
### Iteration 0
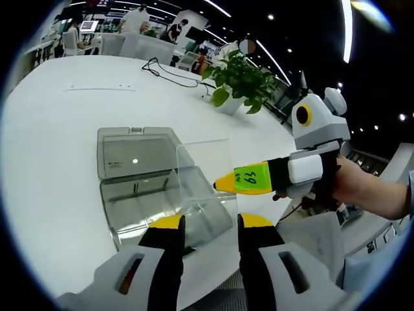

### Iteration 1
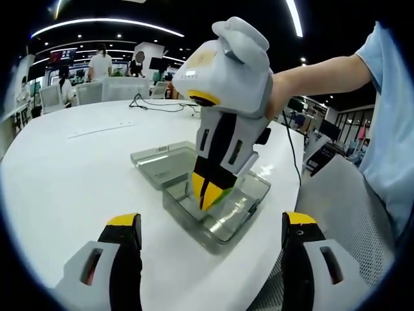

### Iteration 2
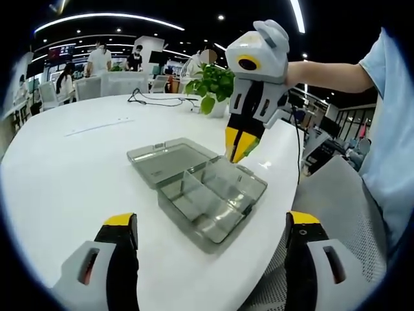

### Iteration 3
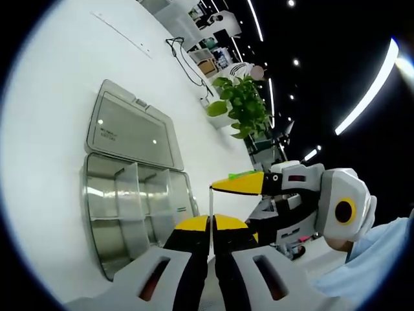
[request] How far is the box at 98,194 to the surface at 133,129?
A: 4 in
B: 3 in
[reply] A
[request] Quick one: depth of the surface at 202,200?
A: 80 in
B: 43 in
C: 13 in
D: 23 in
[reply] C
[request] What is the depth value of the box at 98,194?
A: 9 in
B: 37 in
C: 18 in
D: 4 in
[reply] D
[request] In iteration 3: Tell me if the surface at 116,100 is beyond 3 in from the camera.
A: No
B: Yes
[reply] B
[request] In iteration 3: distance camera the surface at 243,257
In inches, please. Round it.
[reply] 2 in.
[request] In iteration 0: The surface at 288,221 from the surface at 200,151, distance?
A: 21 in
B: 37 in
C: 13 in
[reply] C
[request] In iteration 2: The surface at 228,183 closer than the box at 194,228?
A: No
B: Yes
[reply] A
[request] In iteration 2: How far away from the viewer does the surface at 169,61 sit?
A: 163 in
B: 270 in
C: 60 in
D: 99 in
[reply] A
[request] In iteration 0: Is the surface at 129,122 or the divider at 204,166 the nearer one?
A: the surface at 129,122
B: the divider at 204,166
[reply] B
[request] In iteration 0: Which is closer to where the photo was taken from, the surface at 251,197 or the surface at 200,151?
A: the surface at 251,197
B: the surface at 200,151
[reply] B
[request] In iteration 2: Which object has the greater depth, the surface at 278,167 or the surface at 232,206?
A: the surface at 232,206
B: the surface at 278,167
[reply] B
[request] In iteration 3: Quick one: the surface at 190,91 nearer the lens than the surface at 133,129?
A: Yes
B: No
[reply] B
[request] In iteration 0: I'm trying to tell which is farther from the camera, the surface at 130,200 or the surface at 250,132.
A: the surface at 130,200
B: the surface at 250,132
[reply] B
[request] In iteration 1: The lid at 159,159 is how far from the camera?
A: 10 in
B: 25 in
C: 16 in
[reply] A
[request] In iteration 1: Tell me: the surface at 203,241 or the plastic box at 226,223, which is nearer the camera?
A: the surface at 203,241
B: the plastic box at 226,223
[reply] A
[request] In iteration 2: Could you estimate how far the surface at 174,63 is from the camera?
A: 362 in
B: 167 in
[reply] B
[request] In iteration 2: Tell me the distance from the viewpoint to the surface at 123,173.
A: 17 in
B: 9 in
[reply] B
